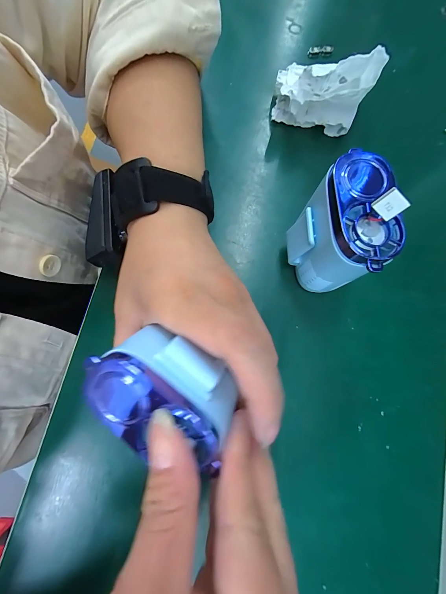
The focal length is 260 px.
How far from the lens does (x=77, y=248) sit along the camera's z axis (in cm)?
20.1

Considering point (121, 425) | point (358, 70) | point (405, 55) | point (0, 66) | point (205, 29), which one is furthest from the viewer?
point (405, 55)

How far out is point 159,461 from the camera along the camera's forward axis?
98 mm

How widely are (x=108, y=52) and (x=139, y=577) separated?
26.6 cm

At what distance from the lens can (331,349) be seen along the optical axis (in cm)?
20.7

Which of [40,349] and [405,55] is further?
[405,55]

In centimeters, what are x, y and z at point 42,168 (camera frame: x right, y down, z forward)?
(-10.8, -7.7, 15.4)

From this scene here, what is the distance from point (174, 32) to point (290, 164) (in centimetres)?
13.1

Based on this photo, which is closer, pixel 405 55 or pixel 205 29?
pixel 205 29

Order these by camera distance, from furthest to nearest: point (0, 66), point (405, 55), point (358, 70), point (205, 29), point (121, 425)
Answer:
point (405, 55) > point (358, 70) > point (205, 29) > point (0, 66) > point (121, 425)

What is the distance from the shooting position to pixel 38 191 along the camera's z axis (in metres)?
0.160

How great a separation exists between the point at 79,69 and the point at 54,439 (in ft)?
0.947

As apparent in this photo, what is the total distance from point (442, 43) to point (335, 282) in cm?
32.8

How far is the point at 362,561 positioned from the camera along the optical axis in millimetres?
177

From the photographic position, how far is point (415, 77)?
27.3 cm

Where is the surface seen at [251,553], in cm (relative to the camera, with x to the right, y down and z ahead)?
(0.9, 8.7, 8.7)

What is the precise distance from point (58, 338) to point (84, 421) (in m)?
0.071

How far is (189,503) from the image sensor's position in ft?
0.304

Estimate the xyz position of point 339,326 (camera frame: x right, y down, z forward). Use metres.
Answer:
(0.095, 0.024, 0.210)

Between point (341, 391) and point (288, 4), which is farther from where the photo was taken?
point (288, 4)

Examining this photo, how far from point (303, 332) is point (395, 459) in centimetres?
11.3

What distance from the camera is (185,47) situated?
0.178m

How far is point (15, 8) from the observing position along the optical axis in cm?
15.3
